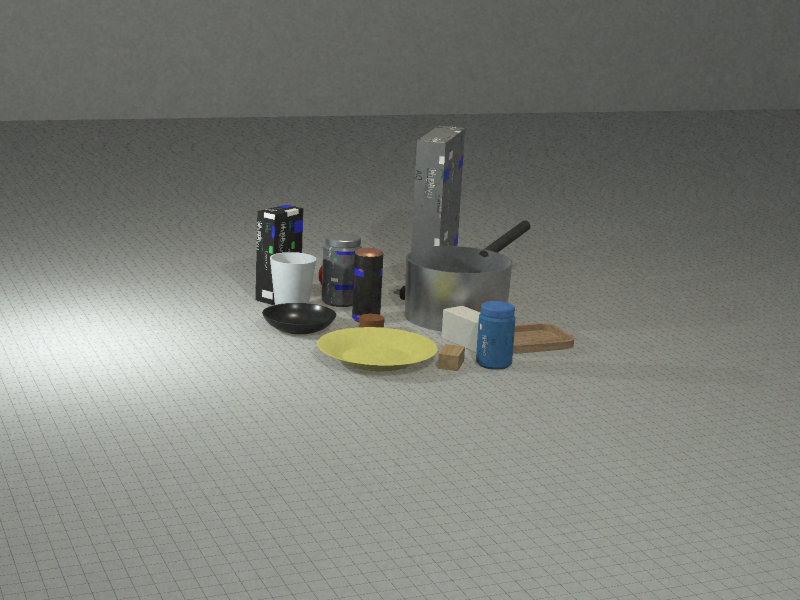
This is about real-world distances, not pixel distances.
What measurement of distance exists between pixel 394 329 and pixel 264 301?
0.325m

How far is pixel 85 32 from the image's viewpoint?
4.512m

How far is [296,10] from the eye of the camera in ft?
15.631

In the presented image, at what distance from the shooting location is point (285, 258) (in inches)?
104.93

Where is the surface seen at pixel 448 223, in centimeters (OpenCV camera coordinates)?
(9.7, -15.3, 280.4)

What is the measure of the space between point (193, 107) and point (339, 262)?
2.208 metres

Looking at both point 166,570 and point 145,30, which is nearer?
point 166,570

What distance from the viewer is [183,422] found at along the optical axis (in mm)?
2088

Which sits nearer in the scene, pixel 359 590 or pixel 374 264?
pixel 359 590

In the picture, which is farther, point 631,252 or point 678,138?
point 678,138

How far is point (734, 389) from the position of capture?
2356 millimetres

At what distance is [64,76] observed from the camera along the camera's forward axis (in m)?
4.525

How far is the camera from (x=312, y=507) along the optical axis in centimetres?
182.6

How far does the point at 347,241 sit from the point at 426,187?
0.629 ft

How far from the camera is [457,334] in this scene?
250.7cm

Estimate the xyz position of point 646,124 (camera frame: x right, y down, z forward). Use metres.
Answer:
(0.897, -0.638, 5.100)

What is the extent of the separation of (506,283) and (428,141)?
31.9cm

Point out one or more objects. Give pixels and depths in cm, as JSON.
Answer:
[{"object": "jar", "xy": [339, 268], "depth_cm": 267.1}, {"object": "plate", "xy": [377, 348], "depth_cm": 245.6}]
